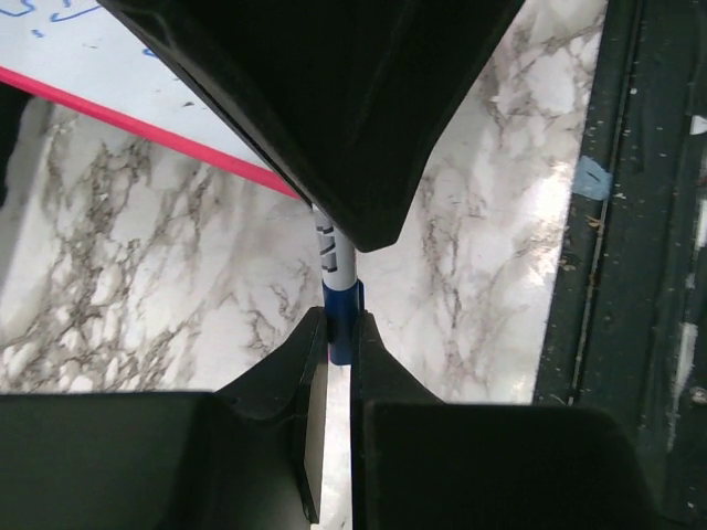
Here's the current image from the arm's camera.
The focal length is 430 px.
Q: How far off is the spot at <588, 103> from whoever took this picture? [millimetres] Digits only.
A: 349
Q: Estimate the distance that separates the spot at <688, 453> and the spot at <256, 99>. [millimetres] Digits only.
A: 368
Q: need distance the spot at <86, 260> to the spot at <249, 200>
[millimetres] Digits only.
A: 160
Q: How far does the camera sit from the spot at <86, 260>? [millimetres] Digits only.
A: 389
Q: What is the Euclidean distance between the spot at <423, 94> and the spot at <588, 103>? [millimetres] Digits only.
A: 334
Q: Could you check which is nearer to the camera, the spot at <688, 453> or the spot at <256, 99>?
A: spot at <256, 99>
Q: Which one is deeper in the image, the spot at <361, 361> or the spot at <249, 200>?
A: spot at <249, 200>
